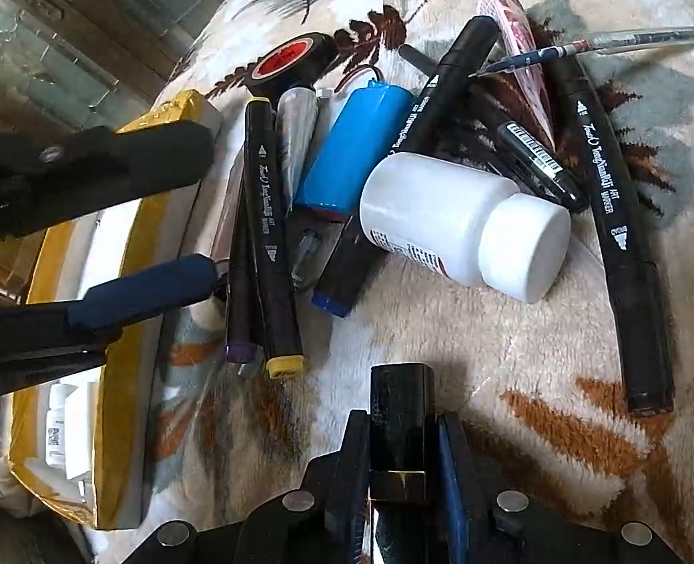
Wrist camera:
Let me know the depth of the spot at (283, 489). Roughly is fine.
14 cm.
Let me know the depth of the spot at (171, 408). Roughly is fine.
20 cm.
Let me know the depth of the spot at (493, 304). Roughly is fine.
12 cm.
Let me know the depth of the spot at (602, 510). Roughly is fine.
8 cm.
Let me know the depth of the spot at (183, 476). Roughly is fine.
17 cm.
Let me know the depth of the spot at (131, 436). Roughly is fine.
19 cm.
